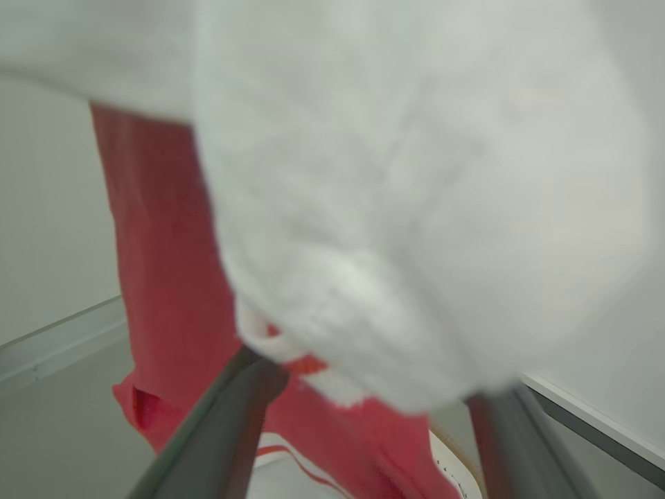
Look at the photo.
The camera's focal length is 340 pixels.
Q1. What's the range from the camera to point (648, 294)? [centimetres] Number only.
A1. 37.9

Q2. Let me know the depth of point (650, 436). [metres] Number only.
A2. 0.424

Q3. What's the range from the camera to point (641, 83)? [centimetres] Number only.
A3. 32.7

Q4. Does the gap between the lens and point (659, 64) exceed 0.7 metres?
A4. no

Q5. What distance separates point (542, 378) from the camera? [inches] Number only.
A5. 21.5

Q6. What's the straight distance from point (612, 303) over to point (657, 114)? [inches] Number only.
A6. 9.7

